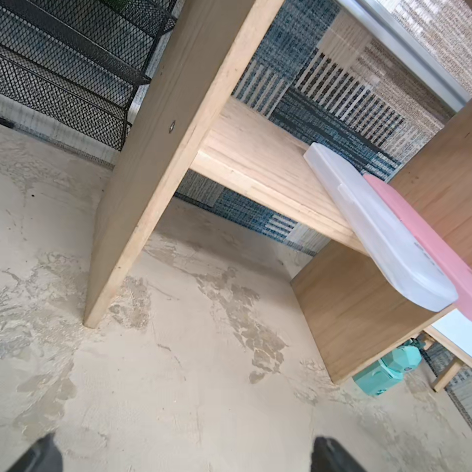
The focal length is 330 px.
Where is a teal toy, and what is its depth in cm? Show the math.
Location: (382, 373)
Opposite edges: (362, 389), (418, 350)
Apparent size = sqrt((418 - 362)**2 + (389 - 350)**2) = 68 px
True size ~ 10.1 cm
Depth = focal length * true size / apparent size = 330 * 10.1 / 68 = 49.0 cm
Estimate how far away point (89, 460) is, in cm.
27.3
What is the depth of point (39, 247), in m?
0.391
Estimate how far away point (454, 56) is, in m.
0.559
